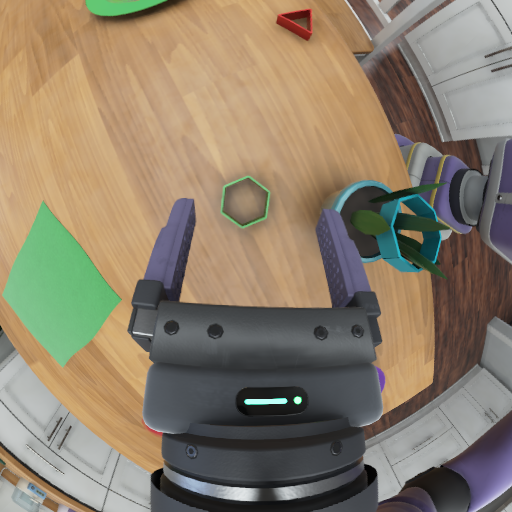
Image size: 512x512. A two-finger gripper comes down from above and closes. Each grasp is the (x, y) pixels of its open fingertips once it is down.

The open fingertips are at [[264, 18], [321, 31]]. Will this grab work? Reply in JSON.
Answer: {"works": true}

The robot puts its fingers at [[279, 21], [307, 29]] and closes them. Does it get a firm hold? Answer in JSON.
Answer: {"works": false, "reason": "too_narrow"}

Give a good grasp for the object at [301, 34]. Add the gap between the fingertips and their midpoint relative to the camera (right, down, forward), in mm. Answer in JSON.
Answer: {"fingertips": [[268, 17], [318, 33]], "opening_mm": 70, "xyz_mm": [50, -309, 207]}

